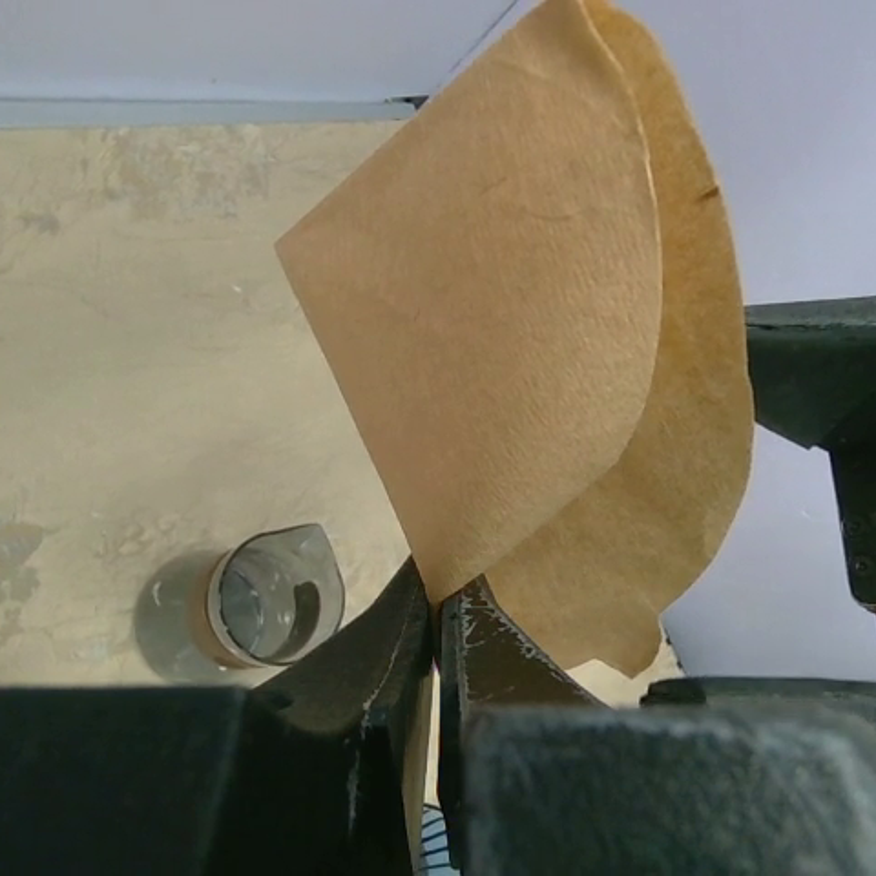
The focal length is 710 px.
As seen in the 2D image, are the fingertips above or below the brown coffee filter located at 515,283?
Below.

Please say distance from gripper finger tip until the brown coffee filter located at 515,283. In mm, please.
About 67 mm.

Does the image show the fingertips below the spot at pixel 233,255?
Yes.

